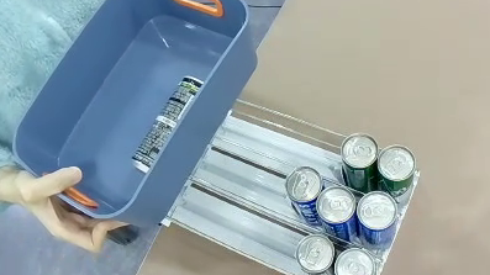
To reach the horizontal middle of the picture, the blue bin at (164, 27) must slide right.
The horizontal direction the blue beverage can at (337, 200) must move in the image to reach the blue bin at (164, 27) is left.
The photo shows the blue bin at (164, 27), relative to the dark can at (304, 181), on the left.
